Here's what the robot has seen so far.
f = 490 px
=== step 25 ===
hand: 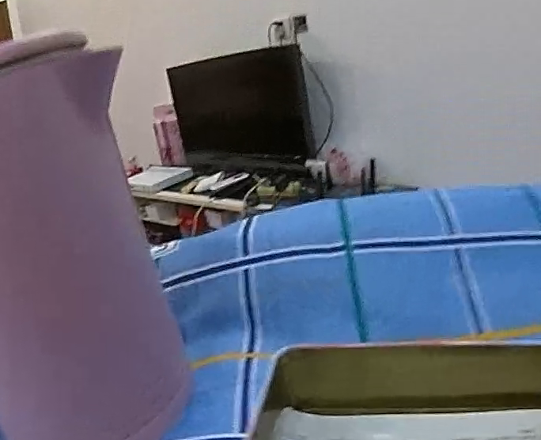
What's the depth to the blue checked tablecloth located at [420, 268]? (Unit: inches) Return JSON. {"result_in": 12.9}
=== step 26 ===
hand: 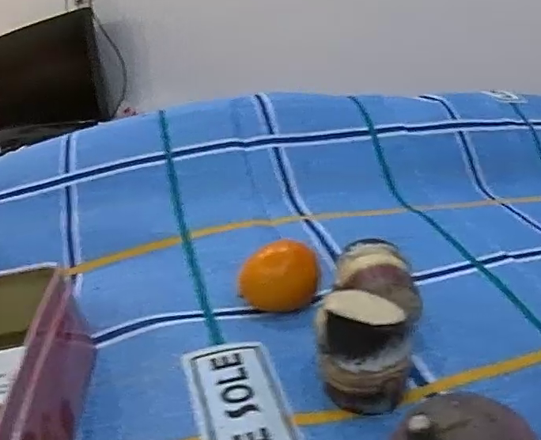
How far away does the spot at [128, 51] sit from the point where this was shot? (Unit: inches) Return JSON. {"result_in": 65.4}
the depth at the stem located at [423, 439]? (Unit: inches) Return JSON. {"result_in": 4.4}
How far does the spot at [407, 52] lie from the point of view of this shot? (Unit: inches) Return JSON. {"result_in": 49.6}
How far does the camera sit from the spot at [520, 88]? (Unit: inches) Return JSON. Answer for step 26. {"result_in": 45.2}
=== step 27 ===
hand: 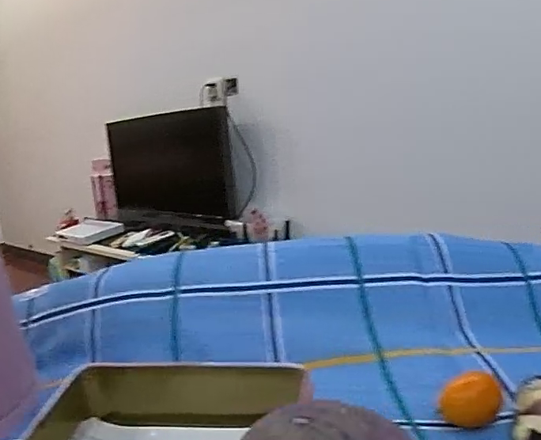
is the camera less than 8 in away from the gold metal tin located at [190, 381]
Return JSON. {"result": false}
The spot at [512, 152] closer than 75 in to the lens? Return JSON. {"result": true}
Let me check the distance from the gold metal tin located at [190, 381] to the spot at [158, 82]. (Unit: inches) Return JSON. {"result_in": 81.7}
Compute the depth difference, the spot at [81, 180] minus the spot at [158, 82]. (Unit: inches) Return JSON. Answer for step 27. {"result_in": 24.1}
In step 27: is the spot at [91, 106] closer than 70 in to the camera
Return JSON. {"result": false}
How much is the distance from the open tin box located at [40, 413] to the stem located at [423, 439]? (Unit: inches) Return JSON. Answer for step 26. {"result_in": 5.3}
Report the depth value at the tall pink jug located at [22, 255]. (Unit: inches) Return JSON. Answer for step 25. {"result_in": 8.0}
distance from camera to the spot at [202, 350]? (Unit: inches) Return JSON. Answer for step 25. {"result_in": 13.1}
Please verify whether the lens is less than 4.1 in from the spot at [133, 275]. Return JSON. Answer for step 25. {"result": false}
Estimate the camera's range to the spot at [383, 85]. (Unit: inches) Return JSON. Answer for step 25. {"result_in": 63.0}
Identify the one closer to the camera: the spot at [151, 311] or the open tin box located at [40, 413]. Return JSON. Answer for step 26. {"result": "open tin box located at [40, 413]"}
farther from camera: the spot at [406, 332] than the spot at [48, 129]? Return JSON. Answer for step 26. {"result": false}
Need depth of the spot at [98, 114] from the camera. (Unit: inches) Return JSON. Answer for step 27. {"result_in": 98.9}
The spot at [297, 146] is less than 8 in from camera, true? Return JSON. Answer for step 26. {"result": false}
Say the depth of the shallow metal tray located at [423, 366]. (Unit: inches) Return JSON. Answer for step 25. {"result_in": 8.8}
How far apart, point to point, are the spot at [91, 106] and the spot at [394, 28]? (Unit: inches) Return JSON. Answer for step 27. {"result_in": 69.3}
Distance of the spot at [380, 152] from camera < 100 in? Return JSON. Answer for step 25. {"result": true}
